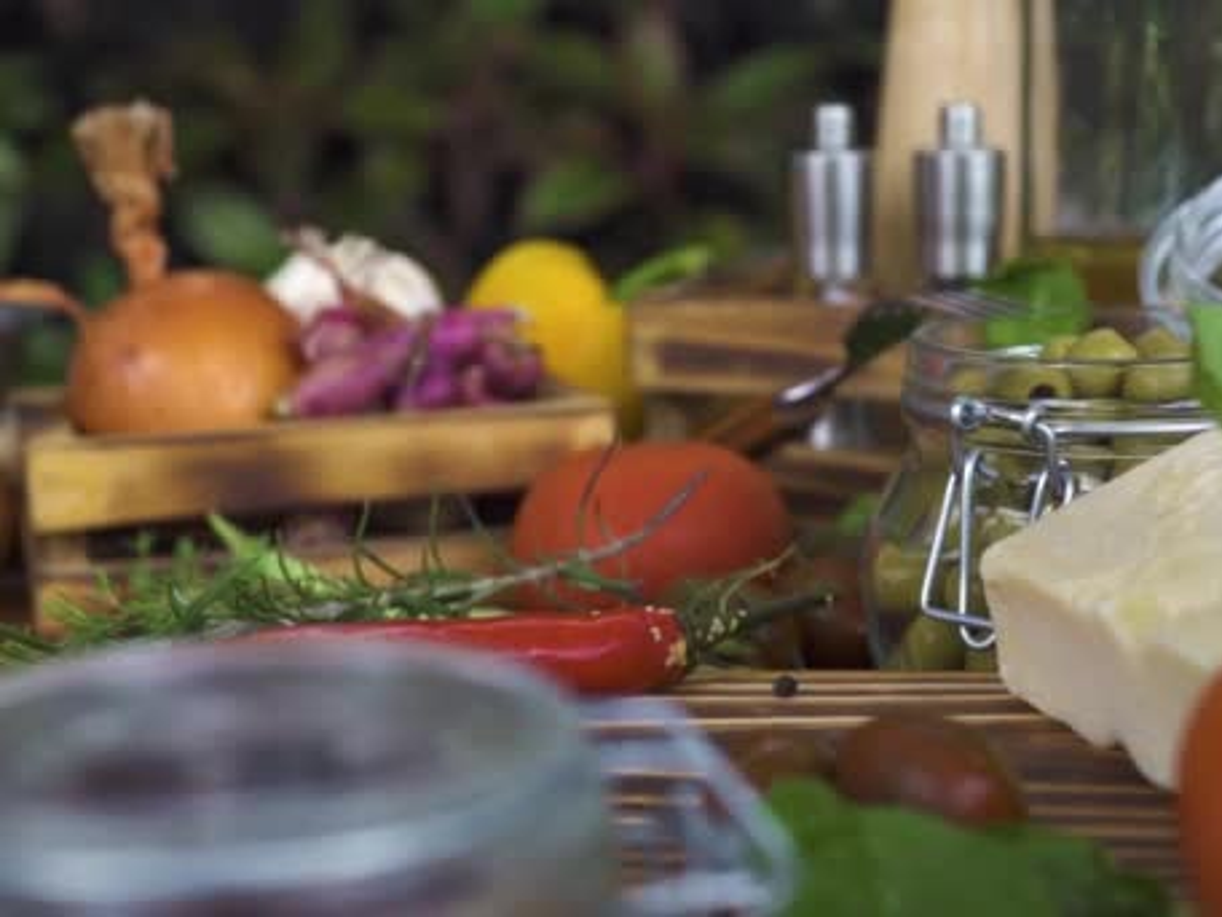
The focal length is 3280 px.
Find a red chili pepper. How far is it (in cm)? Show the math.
Pixel: (542, 644)
Opposite edges: (253, 634), (687, 655)
Span in pixels = sqrt((687 - 253)**2 + (655 - 634)**2) = 435 px
True span ~ 10.1 cm
Depth = focal length * true span / span in pixels = 3280 * 10.1 / 435 = 76.2 cm
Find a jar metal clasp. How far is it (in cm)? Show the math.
Pixel: (1041, 497)
Opposite edges: (917, 604), (1078, 419)
Span in pixels = sqrt((1078 - 917)**2 + (604 - 419)**2) = 245 px
True span ~ 5.7 cm
Depth = focal length * true span / span in pixels = 3280 * 5.7 / 245 = 76.3 cm
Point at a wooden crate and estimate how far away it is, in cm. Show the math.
Pixel: (285, 481)
Opposite edges: (28, 513), (612, 433)
Span in pixels = sqrt((612 - 28)**2 + (513 - 433)**2) = 589 px
True span ~ 17.6 cm
Depth = focal length * true span / span in pixels = 3280 * 17.6 / 589 = 98.0 cm
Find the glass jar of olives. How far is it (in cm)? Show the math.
Pixel: (1008, 462)
Opposite edges: (869, 636), (1148, 309)
Span in pixels = sqrt((1148 - 869)**2 + (636 - 309)**2) = 430 px
True span ~ 10.3 cm
Depth = focal length * true span / span in pixels = 3280 * 10.3 / 430 = 78.6 cm
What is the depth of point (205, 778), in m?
0.500
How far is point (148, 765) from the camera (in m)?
0.503
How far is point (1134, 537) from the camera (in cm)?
70.2
